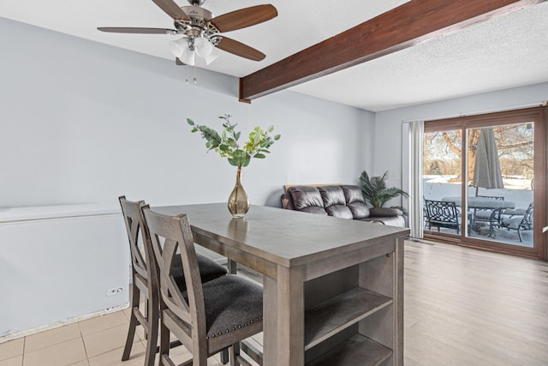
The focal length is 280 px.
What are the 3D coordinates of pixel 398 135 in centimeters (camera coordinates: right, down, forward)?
(243, -92, 551)

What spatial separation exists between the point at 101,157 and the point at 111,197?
42 centimetres

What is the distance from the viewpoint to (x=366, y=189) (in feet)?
18.6

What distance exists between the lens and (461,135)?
484cm

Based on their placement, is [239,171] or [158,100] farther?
[158,100]

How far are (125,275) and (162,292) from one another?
58.6 inches

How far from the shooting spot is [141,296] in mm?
2637

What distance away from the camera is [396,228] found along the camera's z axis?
4.48ft

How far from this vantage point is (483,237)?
4.62 metres

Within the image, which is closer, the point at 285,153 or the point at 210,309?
the point at 210,309

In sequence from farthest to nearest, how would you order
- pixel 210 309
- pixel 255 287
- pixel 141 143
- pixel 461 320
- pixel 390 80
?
pixel 390 80, pixel 141 143, pixel 461 320, pixel 255 287, pixel 210 309

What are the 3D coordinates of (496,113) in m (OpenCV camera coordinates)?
(3.47, -1.08, 4.40)

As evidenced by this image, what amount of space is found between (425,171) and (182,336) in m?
5.35

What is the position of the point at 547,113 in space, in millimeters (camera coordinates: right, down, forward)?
(3761, -954, 3879)

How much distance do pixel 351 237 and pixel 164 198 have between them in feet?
8.57

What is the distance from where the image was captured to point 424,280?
3125 mm

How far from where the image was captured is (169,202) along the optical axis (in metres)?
3.30

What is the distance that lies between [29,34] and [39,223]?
1.72 meters

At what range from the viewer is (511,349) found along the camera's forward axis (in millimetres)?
1902

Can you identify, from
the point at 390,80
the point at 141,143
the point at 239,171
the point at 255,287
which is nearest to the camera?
the point at 255,287

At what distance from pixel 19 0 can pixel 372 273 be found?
3.10 metres

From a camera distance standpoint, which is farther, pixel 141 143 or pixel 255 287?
pixel 141 143

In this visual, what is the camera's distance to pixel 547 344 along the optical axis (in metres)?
1.97
